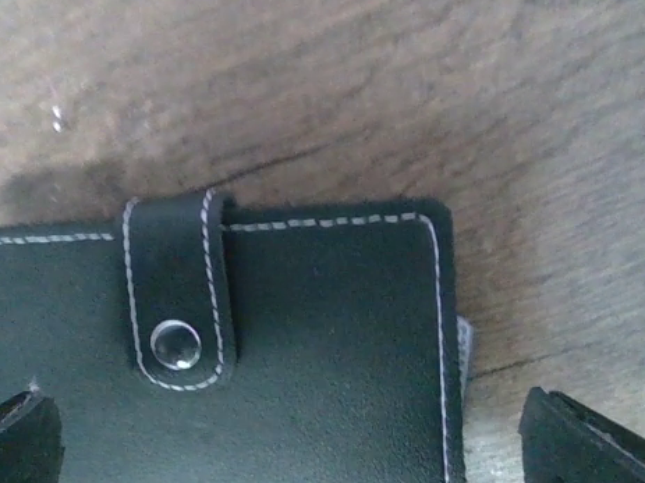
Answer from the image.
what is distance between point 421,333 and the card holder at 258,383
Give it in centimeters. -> In the real scene, point 421,333 and the card holder at 258,383 are separated by 3.3 centimetres, point to point.
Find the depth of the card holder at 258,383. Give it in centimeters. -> The camera is separated from the card holder at 258,383 by 10.8 centimetres.
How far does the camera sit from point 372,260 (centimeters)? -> The distance from the camera to point 372,260 is 10.0 centimetres.
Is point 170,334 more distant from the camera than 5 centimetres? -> yes
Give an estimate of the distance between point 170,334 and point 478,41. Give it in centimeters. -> The segment joining point 170,334 and point 478,41 has a length of 8.3 centimetres.
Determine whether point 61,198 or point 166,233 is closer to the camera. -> Between point 166,233 and point 61,198, the nearer to the camera turns out to be point 166,233.
